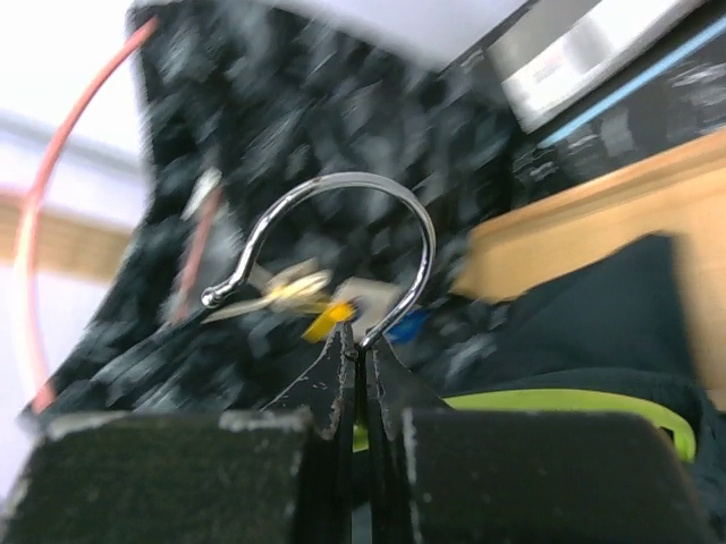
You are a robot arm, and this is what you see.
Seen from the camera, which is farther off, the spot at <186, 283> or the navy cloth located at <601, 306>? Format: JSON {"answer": "navy cloth located at <601, 306>"}
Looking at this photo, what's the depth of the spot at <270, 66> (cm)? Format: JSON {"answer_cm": 34.4}
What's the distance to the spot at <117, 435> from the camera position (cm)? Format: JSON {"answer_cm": 3.3}
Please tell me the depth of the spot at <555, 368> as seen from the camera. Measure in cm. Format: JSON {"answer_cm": 46.0}
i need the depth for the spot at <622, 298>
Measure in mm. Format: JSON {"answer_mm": 440}
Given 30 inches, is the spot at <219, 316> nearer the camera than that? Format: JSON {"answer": true}
